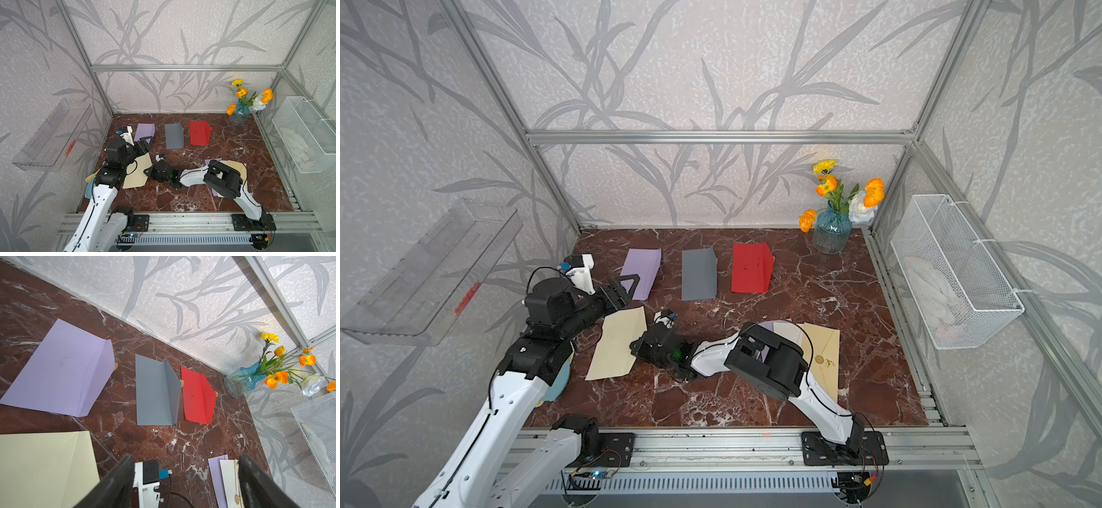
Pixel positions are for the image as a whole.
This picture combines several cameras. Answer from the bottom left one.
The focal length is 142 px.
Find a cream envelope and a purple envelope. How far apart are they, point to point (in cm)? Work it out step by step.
Cream envelope: pixel (36, 465), depth: about 22.3 cm
Purple envelope: pixel (57, 378), depth: about 29.5 cm
Gap in the image plane: about 13.5 cm
Depth gap = 29.5 - 22.3 = 7.2 cm
Straight-line distance = sqrt(gap in the image plane^2 + depth gap^2) = sqrt(13.5^2 + 7.2^2) = 15.3 cm
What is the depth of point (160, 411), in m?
0.43
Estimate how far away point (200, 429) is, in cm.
50.3
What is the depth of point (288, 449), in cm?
72.3
